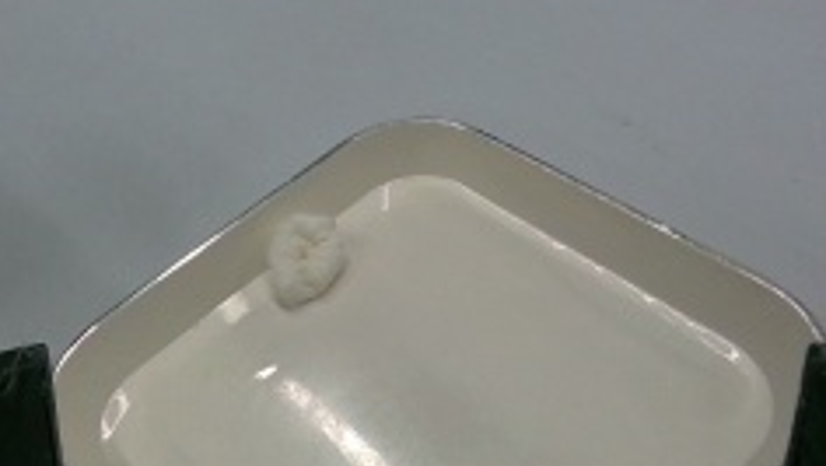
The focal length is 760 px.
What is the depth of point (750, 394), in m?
0.176
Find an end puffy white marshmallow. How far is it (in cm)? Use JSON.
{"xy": [306, 250], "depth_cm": 21.9}
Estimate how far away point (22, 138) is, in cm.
30.9
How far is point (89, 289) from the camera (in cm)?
24.6
